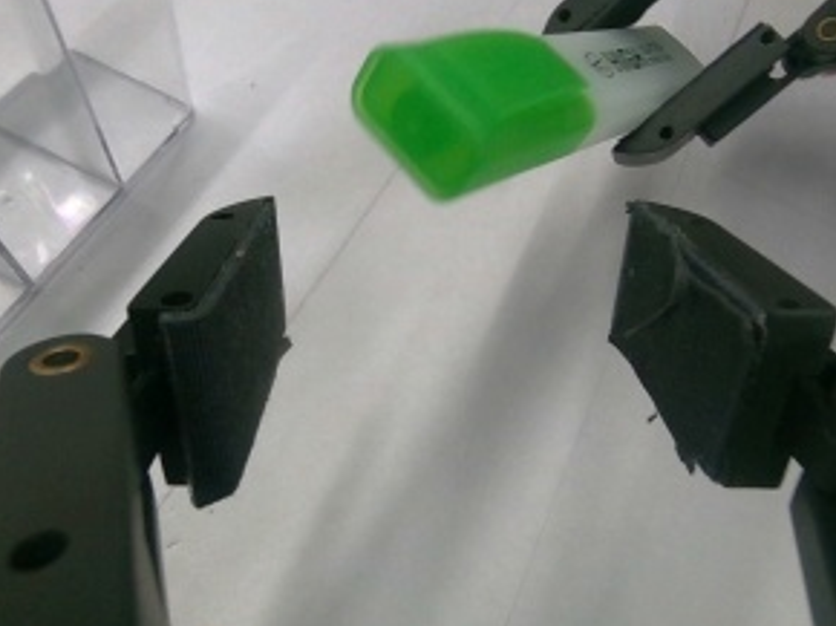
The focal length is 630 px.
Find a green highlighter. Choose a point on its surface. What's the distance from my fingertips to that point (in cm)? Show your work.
Where the fingertips would meet: at (437, 278), depth ~ 10.8 cm
Green highlighter: at (479, 102), depth ~ 9.8 cm
Ahead = object depth - fingertip depth = 9.8 - 10.8 = -1.0 cm
Right of the fingertips ~ 0.6 cm
Down from the fingertips ~ -2.7 cm
Total distance = sqrt(ahead**2 + right**2 + down**2) = sqrt((-1.0)**2 + 0.6**2 + (-2.7)**2) = 2.9 cm
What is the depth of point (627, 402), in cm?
19.4
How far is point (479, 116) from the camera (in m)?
0.097
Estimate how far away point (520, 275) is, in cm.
21.0
